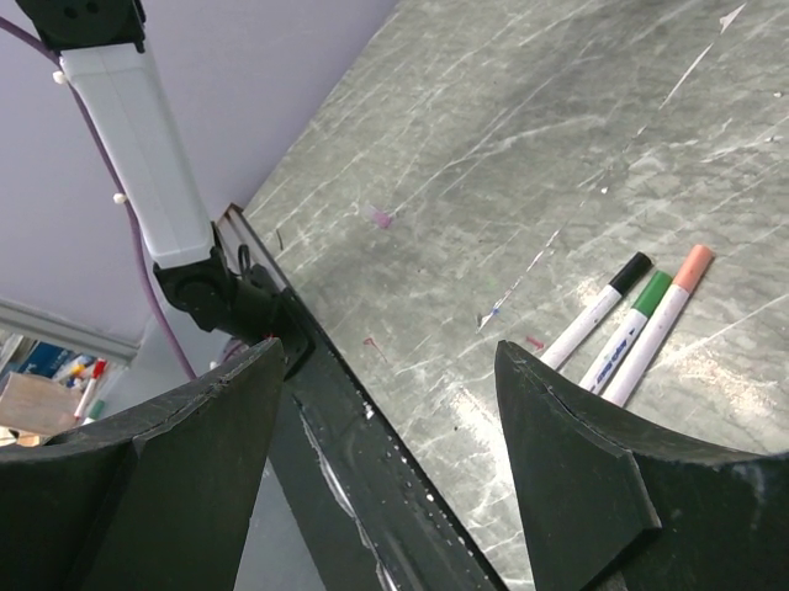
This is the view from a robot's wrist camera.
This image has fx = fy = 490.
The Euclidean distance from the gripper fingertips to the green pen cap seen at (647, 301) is 9.0 inches.
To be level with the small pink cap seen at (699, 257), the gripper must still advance 5.1 inches.
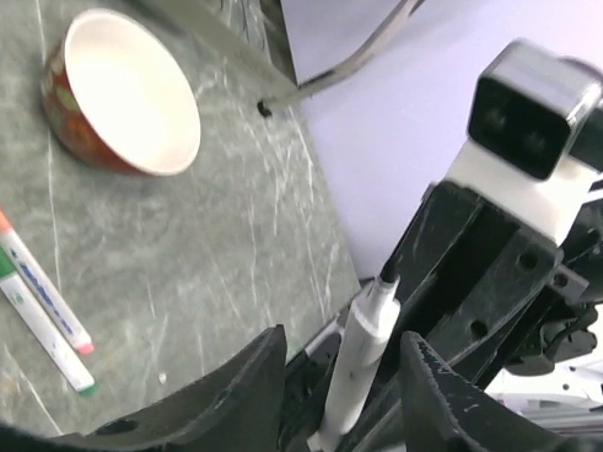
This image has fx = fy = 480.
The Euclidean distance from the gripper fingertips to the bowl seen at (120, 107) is 13.4 inches.
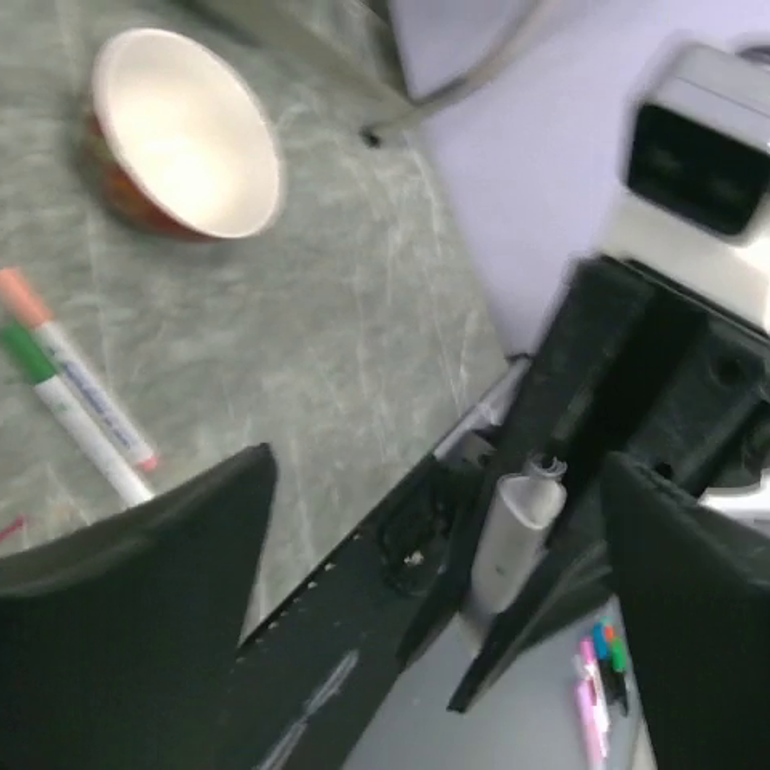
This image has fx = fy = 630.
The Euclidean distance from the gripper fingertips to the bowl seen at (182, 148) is 13.3 inches.
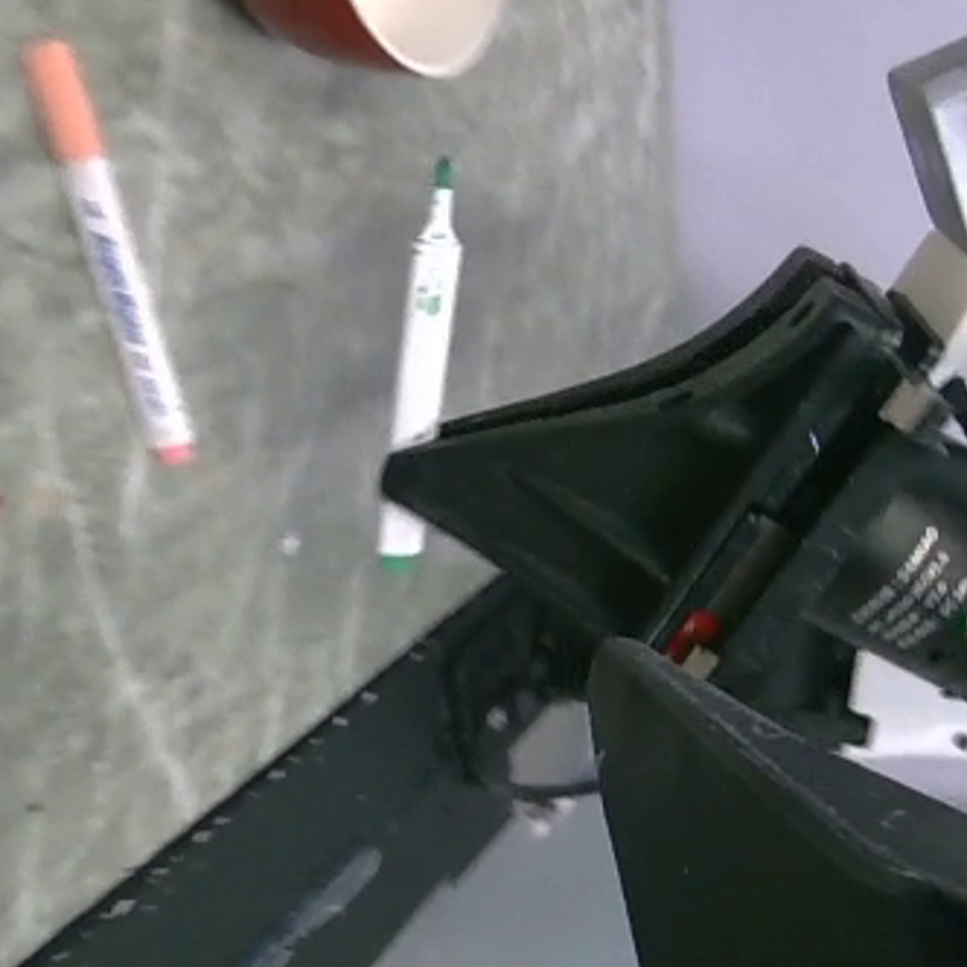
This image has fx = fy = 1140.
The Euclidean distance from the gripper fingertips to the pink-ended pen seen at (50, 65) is 8.2 inches.
